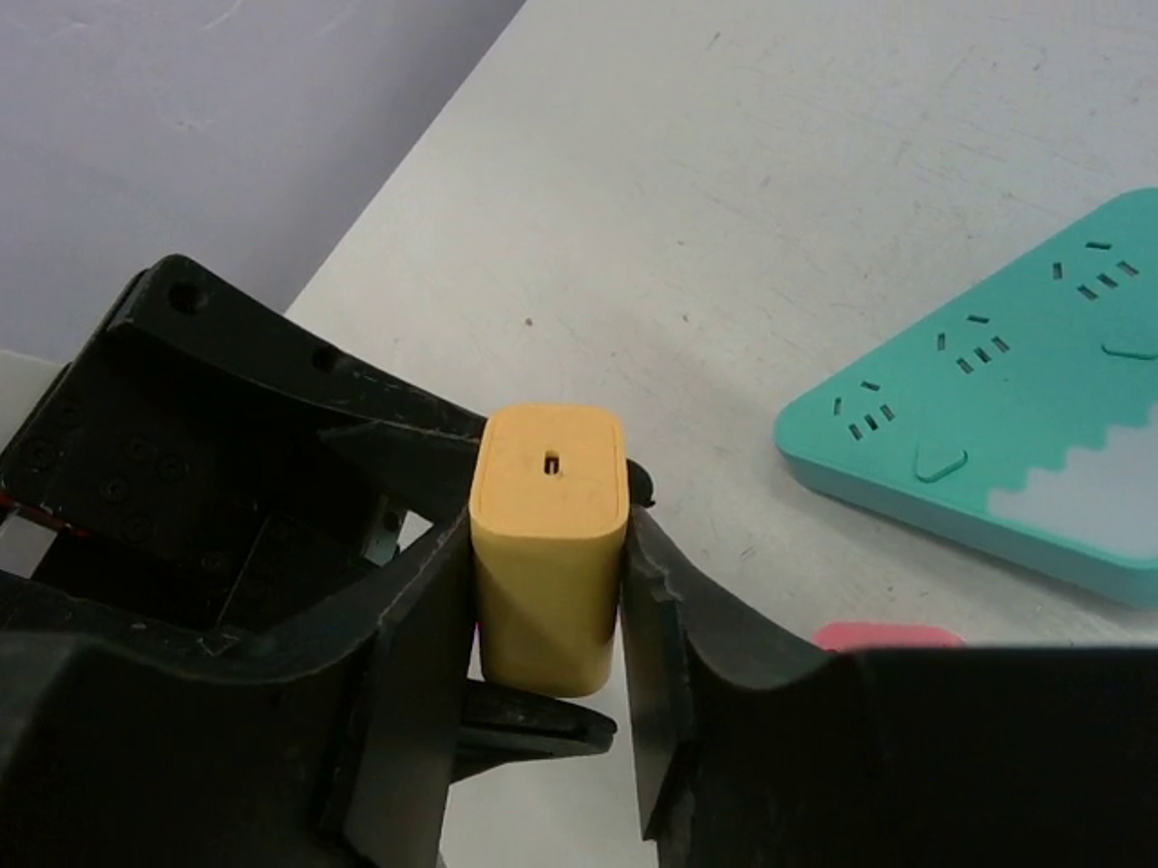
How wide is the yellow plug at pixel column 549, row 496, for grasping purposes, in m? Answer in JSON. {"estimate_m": 0.024}
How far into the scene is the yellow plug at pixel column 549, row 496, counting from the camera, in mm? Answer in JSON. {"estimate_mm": 124}
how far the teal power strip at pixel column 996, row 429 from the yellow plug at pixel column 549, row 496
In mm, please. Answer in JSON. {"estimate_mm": 169}
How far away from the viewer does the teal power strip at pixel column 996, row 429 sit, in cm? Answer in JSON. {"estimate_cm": 22.2}
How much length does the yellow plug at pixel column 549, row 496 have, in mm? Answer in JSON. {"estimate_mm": 58}
